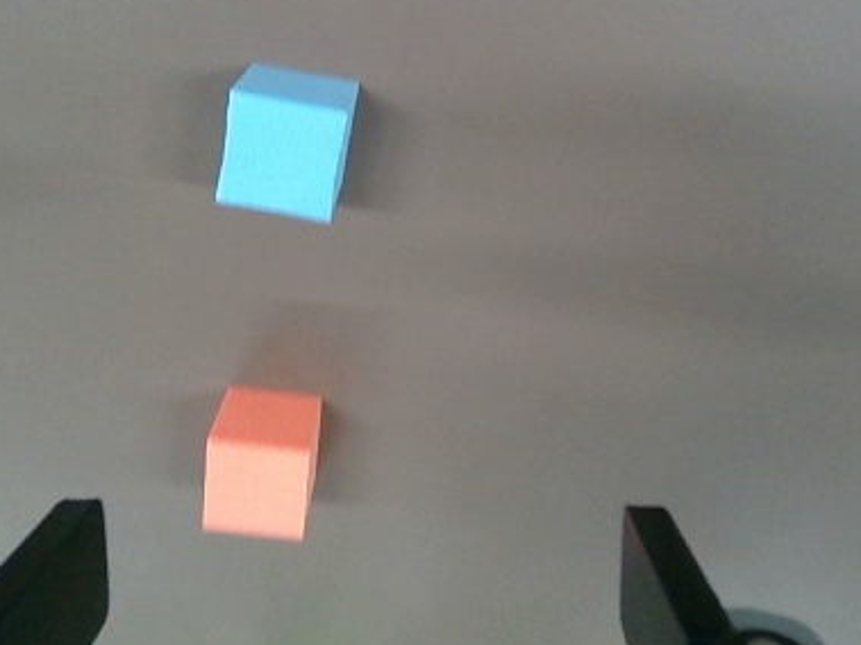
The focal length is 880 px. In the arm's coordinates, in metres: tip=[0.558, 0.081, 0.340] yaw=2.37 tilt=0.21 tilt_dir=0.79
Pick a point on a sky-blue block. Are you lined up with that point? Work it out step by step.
Sky-blue block: pixel (291, 116)
Spot straight below the gripper: (405, 113)
Error right in the image ≈ -0.054 m
Error up in the image ≈ 0.012 m
Image right, in the arm's axes = (cos(yaw), sin(yaw)) = (cos(2.37), sin(2.37)) = (-0.717, 0.697)
Image up, in the arm's axes = (-sin(yaw), cos(yaw)) = (-0.697, -0.717)
Move = error right · image right + error up · image up = -0.054 · (-0.717, 0.697) + 0.012 · (-0.697, -0.717) = (0.030, -0.046) m
Target = tip + move = (0.558, 0.081) + (0.030, -0.046) = (0.588, 0.035) m
Length of the move = √(0.030² + (-0.046)²) = 0.055 m
Lined up (within 0.02 m)? 0.055 ≥ 0.02, so no
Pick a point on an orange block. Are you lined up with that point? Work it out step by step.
Orange block: pixel (266, 430)
Spot straight below the gripper: (405, 113)
Error right in the image ≈ -0.085 m
Error up in the image ≈ -0.184 m
Image right, in the arm's axes = (cos(yaw), sin(yaw)) = (cos(2.37), sin(2.37)) = (-0.717, 0.697)
Image up, in the arm's axes = (-sin(yaw), cos(yaw)) = (-0.697, -0.717)
Move = error right · image right + error up · image up = -0.085 · (-0.717, 0.697) + (-0.184) · (-0.697, -0.717) = (0.189, 0.073) m
Target = tip + move = (0.558, 0.081) + (0.189, 0.073) = (0.747, 0.154) m
Length of the move = √(0.189² + 0.073²) = 0.203 m
Lined up (within 0.02 m)? 0.203 ≥ 0.02, so no
